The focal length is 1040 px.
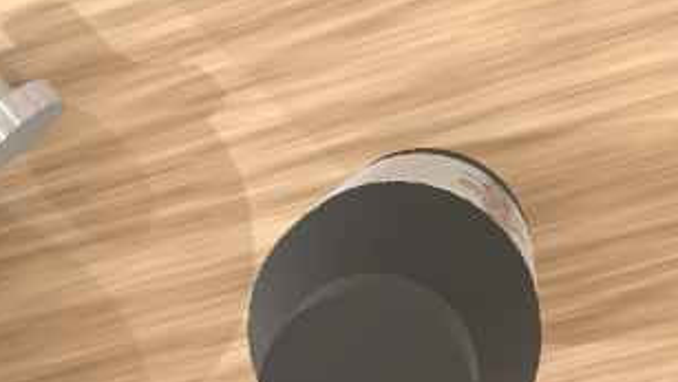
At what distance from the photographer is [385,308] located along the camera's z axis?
0.140m

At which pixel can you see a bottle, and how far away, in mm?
[396, 327], 140 mm

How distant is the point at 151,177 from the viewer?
0.844ft

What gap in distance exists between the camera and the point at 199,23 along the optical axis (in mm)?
250

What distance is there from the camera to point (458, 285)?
0.157 m

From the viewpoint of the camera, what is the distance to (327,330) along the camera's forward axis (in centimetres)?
14.2

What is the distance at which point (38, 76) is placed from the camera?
0.848ft

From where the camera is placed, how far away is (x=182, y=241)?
0.258 meters
